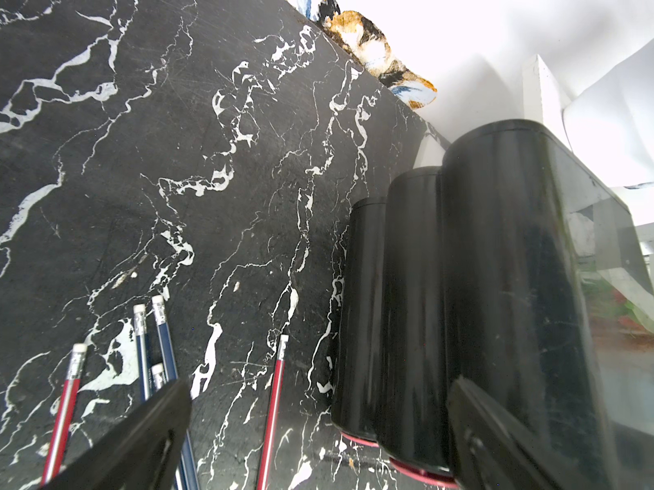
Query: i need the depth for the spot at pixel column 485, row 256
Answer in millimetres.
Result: Maybe 155 millimetres.
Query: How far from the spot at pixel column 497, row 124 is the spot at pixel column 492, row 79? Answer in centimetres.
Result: Looks like 31.8 centimetres.
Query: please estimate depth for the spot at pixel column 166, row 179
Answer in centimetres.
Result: It's about 22.3 centimetres away.
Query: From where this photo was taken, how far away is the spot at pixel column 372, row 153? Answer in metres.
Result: The camera is 0.366 metres from the spot at pixel column 372, row 153.
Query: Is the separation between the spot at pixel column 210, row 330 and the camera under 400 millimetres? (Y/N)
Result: Y
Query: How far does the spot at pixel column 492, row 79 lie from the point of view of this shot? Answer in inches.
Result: Roughly 16.1 inches.
